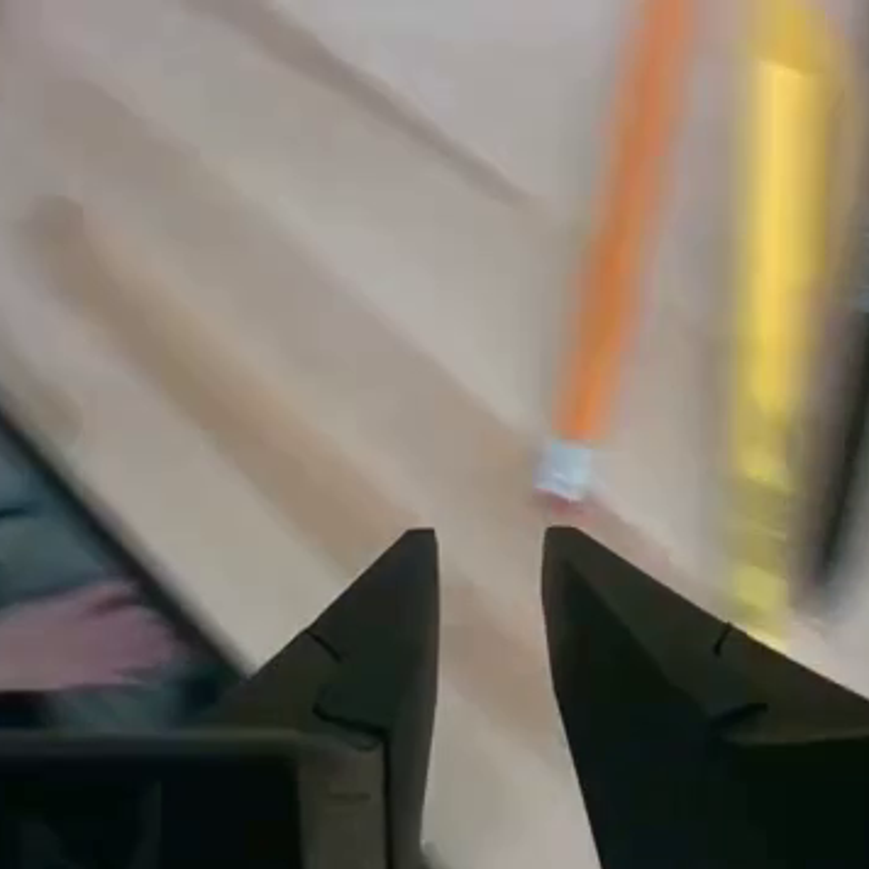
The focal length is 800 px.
How far in the gripper's pointing direction does the orange pencil at <626, 233> lie beyond the fingertips (mm)? Roughly is fine. Answer: Projected onto the approach axis, the distance from the fingertips to the orange pencil at <626, 233> comes to 73 mm.
Is the gripper more to the left than the orange pencil at <626, 233> is? Answer: yes
Give the up/down error between the gripper's forward axis and the orange pencil at <626, 233>, measured in the wrist camera view. Report lengths in mm. Roughly is fine. Answer: To line the gripper up with the orange pencil at <626, 233> in its own frame, it must move 37 mm up.
